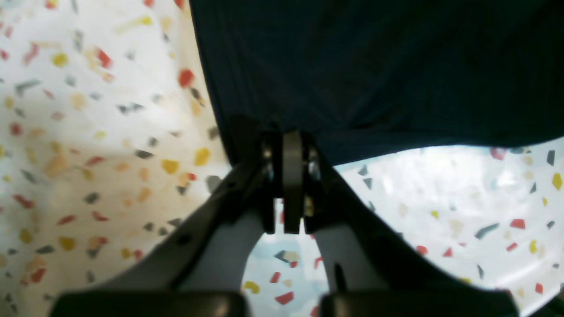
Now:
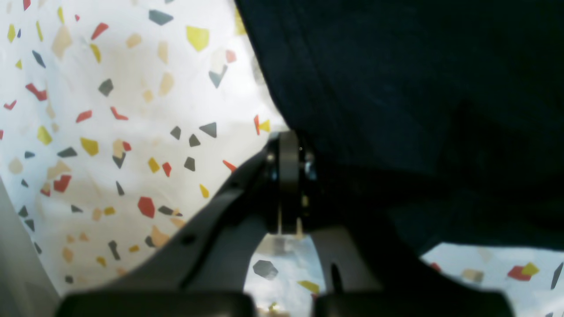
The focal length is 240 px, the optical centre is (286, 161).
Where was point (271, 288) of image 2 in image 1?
out of view
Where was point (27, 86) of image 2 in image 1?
[15, 199]
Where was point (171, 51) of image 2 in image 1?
[150, 176]
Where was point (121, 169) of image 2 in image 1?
[97, 259]
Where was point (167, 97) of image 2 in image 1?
[144, 204]
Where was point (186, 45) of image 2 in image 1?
[161, 172]
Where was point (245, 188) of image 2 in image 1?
on the gripper
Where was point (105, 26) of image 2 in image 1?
[101, 160]
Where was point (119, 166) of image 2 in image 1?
[95, 257]
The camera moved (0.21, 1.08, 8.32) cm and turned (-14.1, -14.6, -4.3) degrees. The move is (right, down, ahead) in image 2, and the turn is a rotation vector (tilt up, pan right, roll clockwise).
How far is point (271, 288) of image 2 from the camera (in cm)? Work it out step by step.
Match in image 1: out of view, so can't triangulate
Estimated depth: about 14.0 cm
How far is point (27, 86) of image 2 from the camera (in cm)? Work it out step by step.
Match in image 1: (15, 199)
Lens distortion: too large to triangulate
Estimated depth: about 14.2 cm
